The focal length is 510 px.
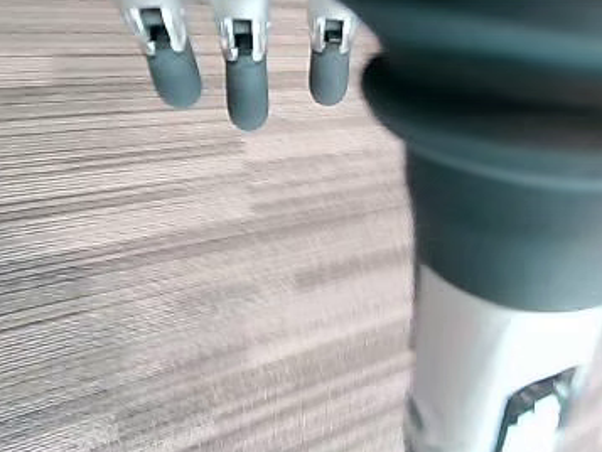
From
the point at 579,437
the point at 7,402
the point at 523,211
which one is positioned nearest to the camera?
the point at 523,211

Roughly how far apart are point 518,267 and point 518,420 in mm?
27

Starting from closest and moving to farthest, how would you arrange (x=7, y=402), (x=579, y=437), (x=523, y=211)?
(x=523, y=211), (x=7, y=402), (x=579, y=437)

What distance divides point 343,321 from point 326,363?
0.060 m

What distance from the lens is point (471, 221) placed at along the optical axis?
64 mm

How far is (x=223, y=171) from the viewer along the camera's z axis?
0.638 m

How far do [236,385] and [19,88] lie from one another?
417 mm

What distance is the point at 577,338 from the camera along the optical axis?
0.069 m

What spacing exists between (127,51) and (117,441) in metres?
0.443

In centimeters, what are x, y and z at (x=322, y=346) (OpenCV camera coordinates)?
(3.0, 16.1, 69.2)

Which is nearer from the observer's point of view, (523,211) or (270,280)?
(523,211)

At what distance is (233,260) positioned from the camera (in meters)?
0.644

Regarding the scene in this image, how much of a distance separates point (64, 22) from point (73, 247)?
0.806ft

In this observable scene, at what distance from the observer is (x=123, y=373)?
596 mm

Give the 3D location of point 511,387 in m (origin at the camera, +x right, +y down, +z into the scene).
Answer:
(0.030, 0.023, 0.073)

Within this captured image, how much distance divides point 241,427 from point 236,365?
78 mm

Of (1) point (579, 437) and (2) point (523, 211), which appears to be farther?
(1) point (579, 437)

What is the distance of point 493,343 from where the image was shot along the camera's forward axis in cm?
7.0

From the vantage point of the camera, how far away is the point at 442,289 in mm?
72

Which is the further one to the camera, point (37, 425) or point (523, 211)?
point (37, 425)

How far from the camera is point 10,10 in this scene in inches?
21.54

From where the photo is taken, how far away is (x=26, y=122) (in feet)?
1.821

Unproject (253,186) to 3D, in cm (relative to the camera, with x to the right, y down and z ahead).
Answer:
(-5.9, -5.1, 65.3)
